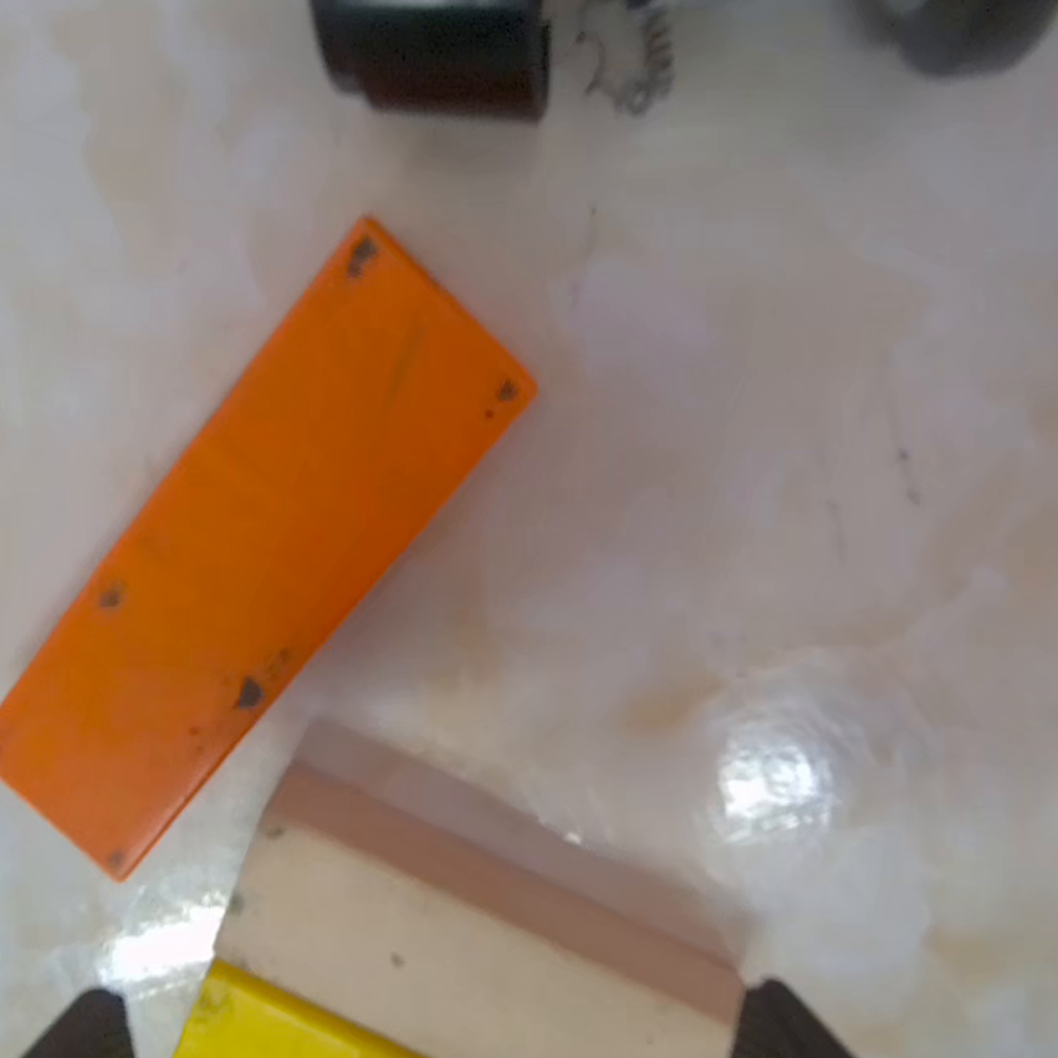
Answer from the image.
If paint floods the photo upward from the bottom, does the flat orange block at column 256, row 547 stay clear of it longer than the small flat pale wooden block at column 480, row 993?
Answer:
Yes
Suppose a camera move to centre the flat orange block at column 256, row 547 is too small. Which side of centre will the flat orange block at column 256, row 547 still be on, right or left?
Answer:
Left
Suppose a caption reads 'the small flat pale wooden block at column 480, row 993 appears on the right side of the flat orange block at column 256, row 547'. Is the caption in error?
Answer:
No
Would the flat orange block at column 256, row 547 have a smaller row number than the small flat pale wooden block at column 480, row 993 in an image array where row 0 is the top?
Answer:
Yes
